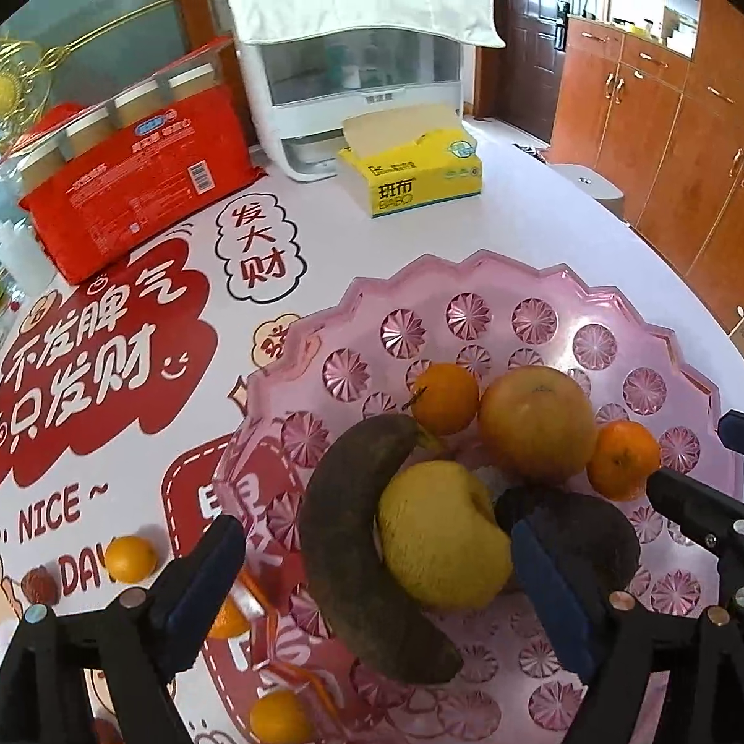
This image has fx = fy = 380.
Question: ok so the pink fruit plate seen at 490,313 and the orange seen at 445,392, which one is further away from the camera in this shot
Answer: The pink fruit plate

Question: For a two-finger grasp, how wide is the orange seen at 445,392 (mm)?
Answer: 34 millimetres

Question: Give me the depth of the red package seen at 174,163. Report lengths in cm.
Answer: 32.3 centimetres

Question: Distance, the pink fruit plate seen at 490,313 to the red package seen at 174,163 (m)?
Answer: 0.395 metres

